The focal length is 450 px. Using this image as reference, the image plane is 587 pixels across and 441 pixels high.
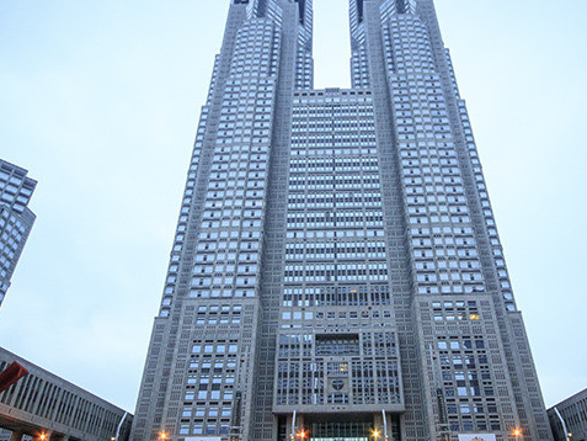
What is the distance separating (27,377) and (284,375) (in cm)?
3874

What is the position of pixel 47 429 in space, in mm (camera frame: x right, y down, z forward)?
(-37754, 32442, 70370)

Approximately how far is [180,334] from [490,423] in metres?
53.6

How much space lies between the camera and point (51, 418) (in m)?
71.3

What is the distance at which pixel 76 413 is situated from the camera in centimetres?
7785

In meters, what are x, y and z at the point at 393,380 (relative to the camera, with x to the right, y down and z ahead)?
(17.22, 27.45, 74.63)

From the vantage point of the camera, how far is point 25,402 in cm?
6597

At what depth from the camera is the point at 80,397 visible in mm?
79269

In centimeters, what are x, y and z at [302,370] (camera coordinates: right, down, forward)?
(168, 2622, 7707)

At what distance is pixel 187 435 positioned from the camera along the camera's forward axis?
2757 inches

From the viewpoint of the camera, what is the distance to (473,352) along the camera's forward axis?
7391 centimetres

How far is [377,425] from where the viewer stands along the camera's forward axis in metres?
73.8

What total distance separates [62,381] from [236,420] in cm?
3043

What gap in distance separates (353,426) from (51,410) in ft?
161

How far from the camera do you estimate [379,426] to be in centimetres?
7383

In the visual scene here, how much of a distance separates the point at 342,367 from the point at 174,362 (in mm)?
28862

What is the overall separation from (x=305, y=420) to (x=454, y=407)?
25122 millimetres

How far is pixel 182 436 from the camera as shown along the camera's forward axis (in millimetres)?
69756
